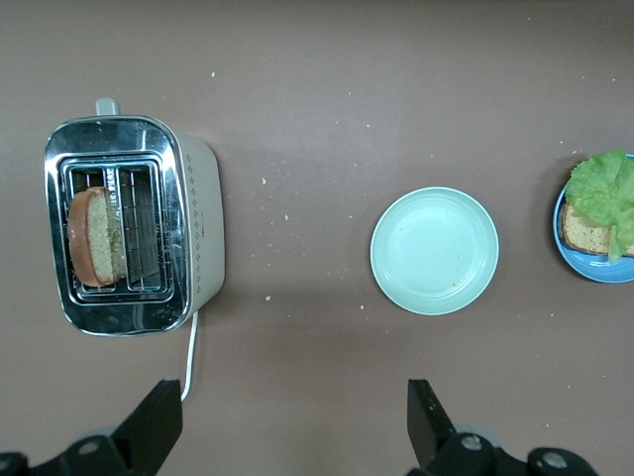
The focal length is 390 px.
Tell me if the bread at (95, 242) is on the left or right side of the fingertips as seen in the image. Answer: Left
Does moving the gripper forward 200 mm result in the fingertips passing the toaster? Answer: No
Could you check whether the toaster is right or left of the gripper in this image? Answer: Left
